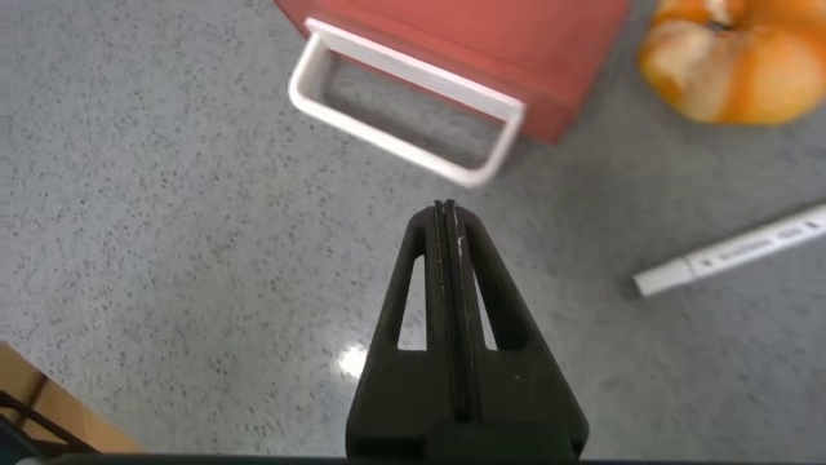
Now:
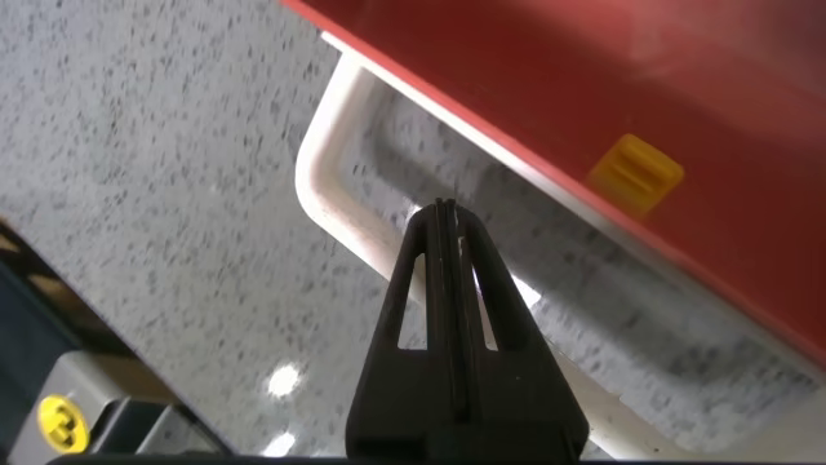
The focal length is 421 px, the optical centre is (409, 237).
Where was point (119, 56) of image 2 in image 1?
[117, 224]
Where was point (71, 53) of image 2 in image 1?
[85, 226]
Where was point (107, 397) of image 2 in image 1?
out of view
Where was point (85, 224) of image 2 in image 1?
[75, 329]
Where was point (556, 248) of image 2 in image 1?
[347, 279]
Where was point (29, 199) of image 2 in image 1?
[31, 322]
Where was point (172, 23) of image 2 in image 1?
[152, 205]
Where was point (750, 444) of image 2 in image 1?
hidden
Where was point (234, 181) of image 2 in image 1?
[184, 280]
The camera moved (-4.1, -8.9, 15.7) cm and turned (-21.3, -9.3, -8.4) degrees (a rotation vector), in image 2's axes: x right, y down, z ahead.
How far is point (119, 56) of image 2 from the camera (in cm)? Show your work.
In image 1: (117, 224)
Lens distortion: small
With the camera's turn undone = (117, 224) rotated by (21.3, 9.3, 8.4) degrees = (202, 28)
Disparity in x = 202 - 119 = 83 px
Pixels from centre = 202 - 409 = -207 px
Depth = (focal length * move right - pixels from centre * move ahead) / disparity = (421 * (-4.1) - (-207) * 15.7) / 83 = (-1726.1 - (-3249.9)) / 83 = 1523.8 / 83 = 18.4 cm
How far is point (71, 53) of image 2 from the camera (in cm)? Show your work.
In image 1: (85, 226)
Lens distortion: small
With the camera's turn undone = (85, 226) rotated by (21.3, 9.3, 8.4) degrees = (174, 26)
Disparity in x = 174 - 71 = 103 px
Pixels from centre = 174 - 409 = -235 px
Depth = (focal length * move right - pixels from centre * move ahead) / disparity = (421 * (-4.1) - (-235) * 15.7) / 103 = (-1726.1 - (-3689.5)) / 103 = 1963.4 / 103 = 19.1 cm
